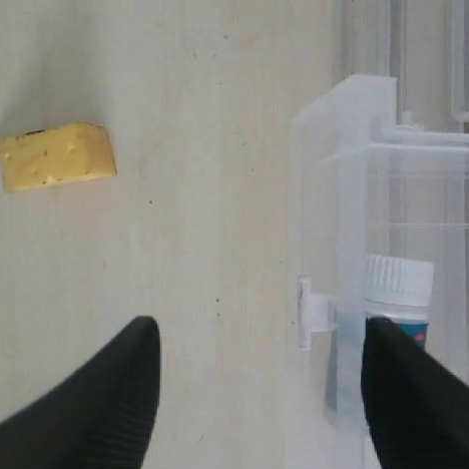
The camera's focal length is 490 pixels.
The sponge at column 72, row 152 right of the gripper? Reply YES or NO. NO
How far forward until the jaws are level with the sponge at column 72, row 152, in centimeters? 20.0 cm
